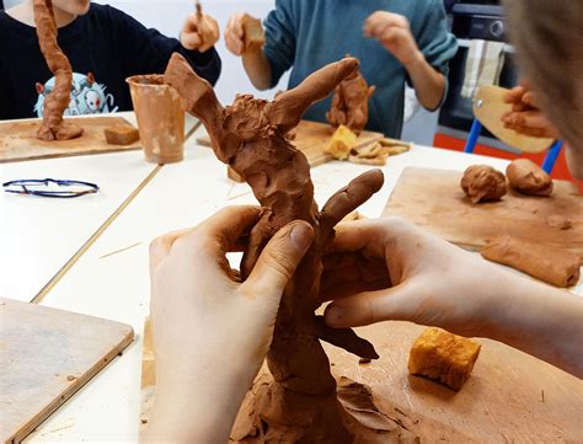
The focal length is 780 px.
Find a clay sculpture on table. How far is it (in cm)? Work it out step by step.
Location: (298, 320)
Opposite edges: (257, 99), (324, 442)
Size in pixels = √((324 - 257)² + (442 - 99)²) = 349 px
Physical size ≈ 26.9 cm
Depth = focal length × physical size / size in pixels = 780 × 26.9 / 349 = 60.1 cm
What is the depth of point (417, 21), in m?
1.221
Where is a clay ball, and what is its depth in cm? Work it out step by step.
Location: (529, 177)
Opposite edges: (508, 166), (551, 191)
Size in pixels = √((551 - 508)² + (191 - 166)²) = 50 px
Physical size ≈ 6.2 cm
Depth = focal length × physical size / size in pixels = 780 × 6.2 / 50 = 96.7 cm
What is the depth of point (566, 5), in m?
0.506
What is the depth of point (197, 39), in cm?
106.7
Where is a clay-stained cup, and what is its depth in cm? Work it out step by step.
Location: (159, 118)
Opposite edges: (146, 75), (171, 162)
Size in pixels = √((171 - 146)² + (162 - 75)²) = 91 px
Physical size ≈ 11.9 cm
Depth = focal length × physical size / size in pixels = 780 × 11.9 / 91 = 102.0 cm
